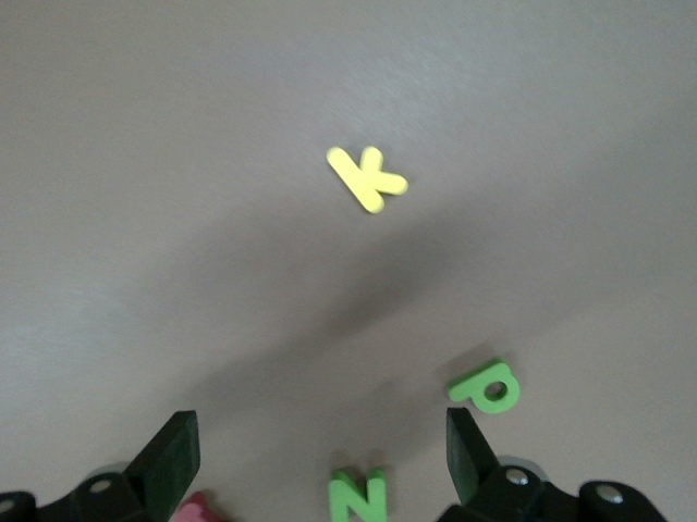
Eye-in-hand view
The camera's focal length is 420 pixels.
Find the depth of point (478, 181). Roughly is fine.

The image puts point (478, 181) at a depth of 19 cm.

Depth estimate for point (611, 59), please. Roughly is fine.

The camera depth at point (611, 59) is 18 cm.

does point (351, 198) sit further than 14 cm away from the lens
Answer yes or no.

Yes

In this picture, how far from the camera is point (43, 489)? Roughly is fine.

The image puts point (43, 489) at a depth of 23 cm.

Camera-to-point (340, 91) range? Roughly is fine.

Relative to the camera, point (340, 91) sits at a depth of 19 cm.

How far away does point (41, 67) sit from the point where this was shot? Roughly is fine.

The distance between the lens and point (41, 67) is 19 cm.

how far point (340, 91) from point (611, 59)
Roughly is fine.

The actual distance between point (340, 91) and point (611, 59) is close to 12 cm.

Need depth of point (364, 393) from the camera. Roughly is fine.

The distance from the camera to point (364, 393) is 21 cm.

